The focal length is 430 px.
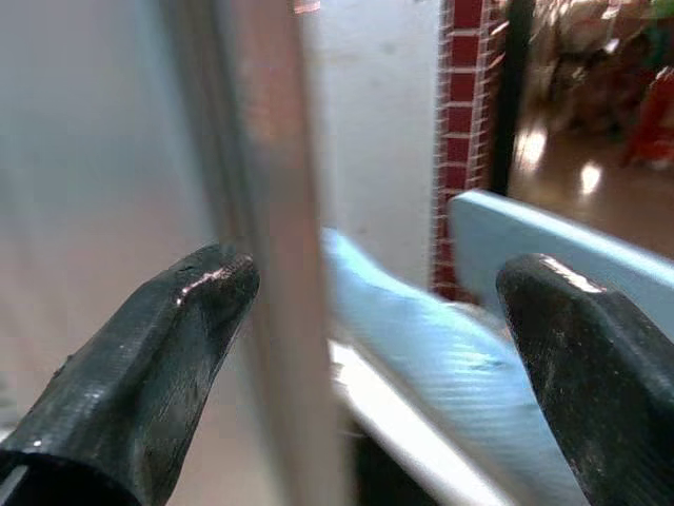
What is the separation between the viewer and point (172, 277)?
0.077 m

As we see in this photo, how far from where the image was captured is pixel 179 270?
0.083 m

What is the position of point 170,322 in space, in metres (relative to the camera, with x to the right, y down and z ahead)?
(-0.026, 0.012, 0.067)

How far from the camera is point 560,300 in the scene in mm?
76

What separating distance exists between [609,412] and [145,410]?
0.068 metres

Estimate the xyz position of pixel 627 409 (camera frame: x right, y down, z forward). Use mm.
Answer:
(41, 23, 61)

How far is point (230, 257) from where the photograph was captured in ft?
0.303

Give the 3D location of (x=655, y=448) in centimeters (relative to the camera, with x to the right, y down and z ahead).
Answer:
(4.2, 2.6, 5.6)

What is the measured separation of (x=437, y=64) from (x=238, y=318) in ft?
2.288

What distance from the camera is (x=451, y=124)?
0.694 metres

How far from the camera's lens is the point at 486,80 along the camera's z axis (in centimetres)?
64.3

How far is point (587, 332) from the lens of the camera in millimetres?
68

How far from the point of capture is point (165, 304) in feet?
0.227

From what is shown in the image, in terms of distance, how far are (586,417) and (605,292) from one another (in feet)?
0.069

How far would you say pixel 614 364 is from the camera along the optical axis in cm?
6.2

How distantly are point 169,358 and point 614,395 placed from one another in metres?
0.067

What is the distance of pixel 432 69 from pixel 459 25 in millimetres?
76

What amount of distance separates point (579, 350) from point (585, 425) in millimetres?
12
